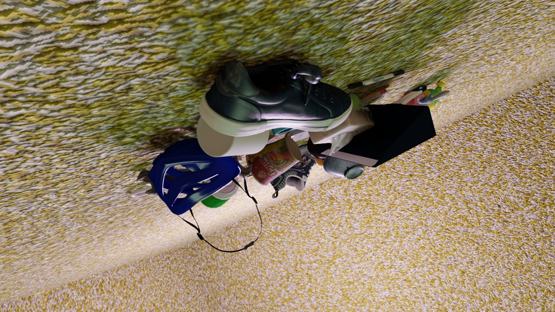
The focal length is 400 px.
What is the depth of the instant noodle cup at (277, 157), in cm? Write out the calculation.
Endpoints: (251, 173), (299, 147)
Physical span ≈ 13.4 cm
Apparent span = sqrt((299 - 251)^2 + (173 - 147)^2) = 55 px
Distance from the camera = focal length * physical span / apparent span = 400 * 13.4 / 55 = 97.5 cm
